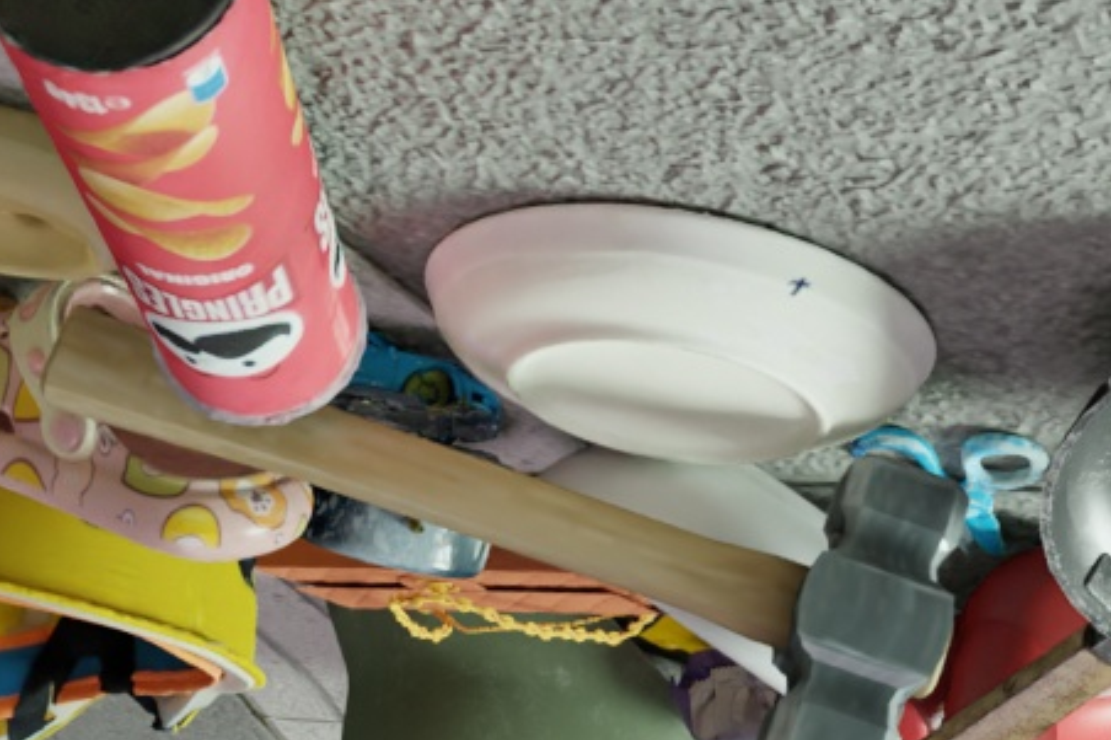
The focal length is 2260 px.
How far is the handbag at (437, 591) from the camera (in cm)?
105.2
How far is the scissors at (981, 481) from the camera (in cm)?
92.6
